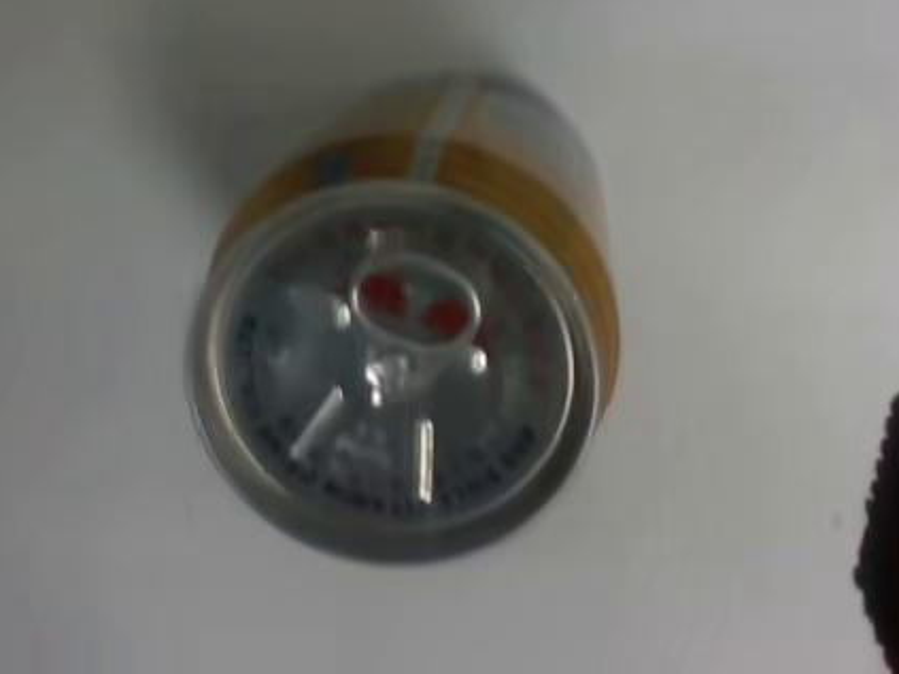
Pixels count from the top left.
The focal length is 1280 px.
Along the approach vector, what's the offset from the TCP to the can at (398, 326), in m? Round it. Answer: approx. 0.06 metres
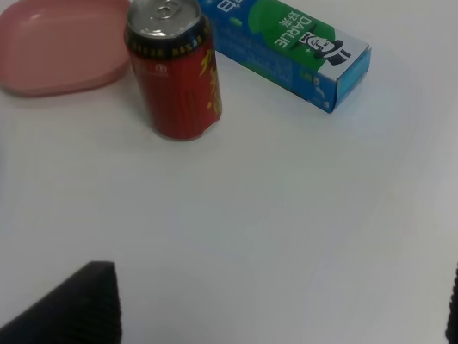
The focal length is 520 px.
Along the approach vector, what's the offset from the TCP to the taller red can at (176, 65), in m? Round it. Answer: approx. 0.29 metres
